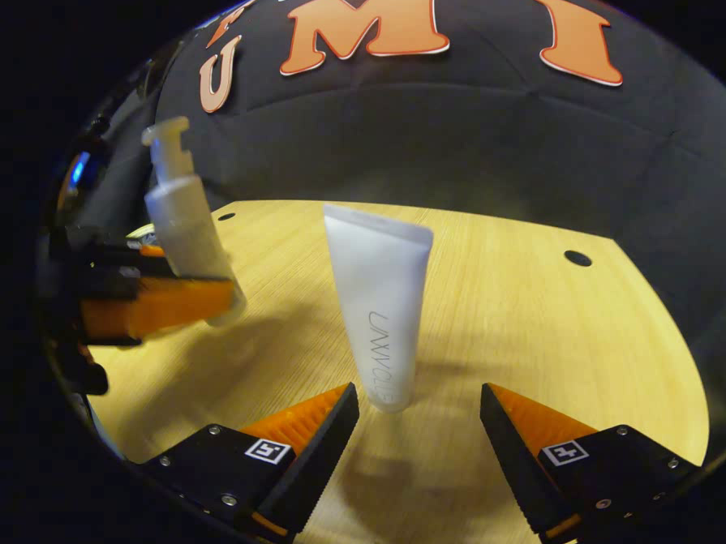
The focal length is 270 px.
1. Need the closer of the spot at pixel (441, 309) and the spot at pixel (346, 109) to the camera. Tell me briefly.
Pretty sure it's the spot at pixel (441, 309).
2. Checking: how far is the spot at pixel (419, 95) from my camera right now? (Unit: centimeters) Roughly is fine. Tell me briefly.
Looks like 36 centimeters.
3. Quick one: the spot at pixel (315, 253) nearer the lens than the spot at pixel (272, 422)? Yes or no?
no
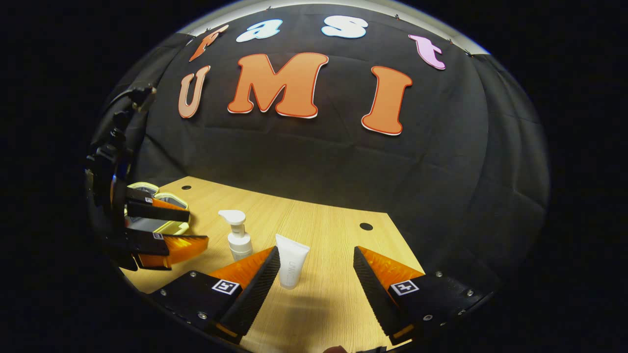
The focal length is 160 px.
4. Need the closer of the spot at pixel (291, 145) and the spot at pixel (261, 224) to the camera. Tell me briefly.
Pretty sure it's the spot at pixel (261, 224).
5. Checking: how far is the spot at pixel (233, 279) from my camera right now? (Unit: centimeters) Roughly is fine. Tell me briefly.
Looks like 8 centimeters.
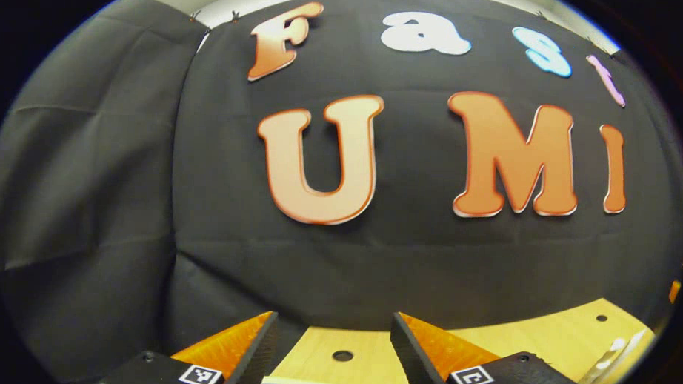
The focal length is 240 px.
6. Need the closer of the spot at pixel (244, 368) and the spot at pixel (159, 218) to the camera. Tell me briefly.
Pretty sure it's the spot at pixel (244, 368).
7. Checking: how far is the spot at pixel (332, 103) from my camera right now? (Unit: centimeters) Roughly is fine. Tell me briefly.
Looks like 56 centimeters.
